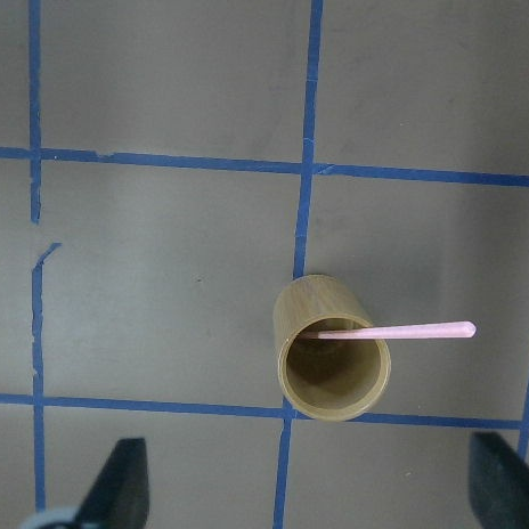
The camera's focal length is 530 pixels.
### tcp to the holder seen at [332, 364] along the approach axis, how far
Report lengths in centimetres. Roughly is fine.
About 30 centimetres along the axis.

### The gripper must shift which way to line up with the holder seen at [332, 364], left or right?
Pretty sure it's right.

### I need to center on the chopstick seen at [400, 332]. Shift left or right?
Right, as far as I can tell.

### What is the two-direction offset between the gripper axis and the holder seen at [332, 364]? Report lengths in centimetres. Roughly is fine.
Go 5 centimetres right and 7 centimetres down.

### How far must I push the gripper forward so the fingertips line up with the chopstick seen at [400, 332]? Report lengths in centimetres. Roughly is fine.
About 18 centimetres, forward only.

